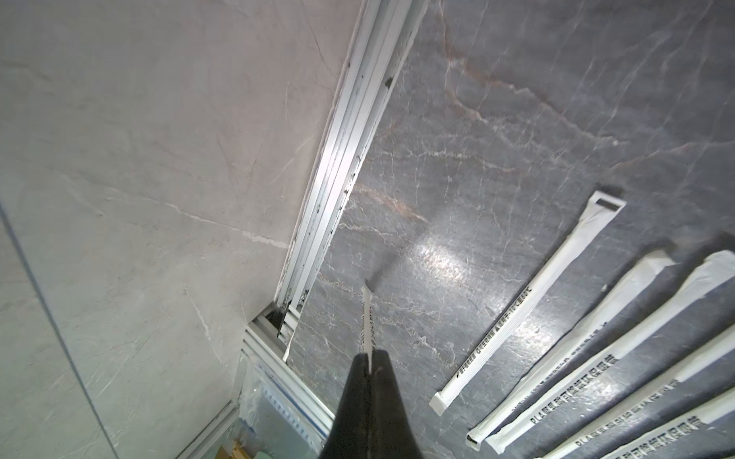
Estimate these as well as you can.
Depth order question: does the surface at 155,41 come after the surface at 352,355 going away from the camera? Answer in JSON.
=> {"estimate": false}
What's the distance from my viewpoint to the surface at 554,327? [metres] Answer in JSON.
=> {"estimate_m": 0.19}
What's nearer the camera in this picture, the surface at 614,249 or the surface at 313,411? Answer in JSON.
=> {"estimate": "surface at 614,249"}
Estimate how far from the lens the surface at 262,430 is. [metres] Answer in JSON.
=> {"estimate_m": 0.54}
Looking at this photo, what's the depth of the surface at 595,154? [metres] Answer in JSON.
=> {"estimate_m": 0.14}
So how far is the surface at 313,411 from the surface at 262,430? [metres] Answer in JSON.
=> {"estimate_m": 0.21}
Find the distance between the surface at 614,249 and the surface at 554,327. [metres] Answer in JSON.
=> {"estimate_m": 0.06}
